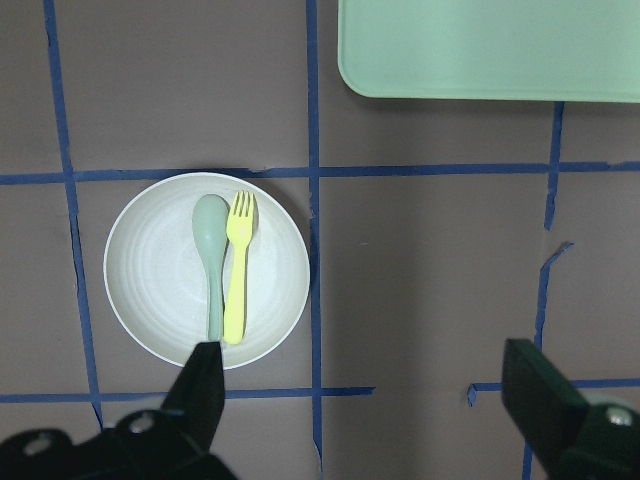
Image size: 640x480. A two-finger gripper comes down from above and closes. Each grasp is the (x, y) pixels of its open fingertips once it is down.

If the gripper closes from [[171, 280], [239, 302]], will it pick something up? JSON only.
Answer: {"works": false, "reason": "too_narrow"}

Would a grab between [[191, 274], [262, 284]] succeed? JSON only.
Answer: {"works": true}

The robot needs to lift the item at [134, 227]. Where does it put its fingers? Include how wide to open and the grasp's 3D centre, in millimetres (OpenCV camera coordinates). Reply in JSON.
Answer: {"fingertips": [[187, 255], [259, 274]], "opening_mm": 74, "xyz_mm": [-106, 27, 473]}

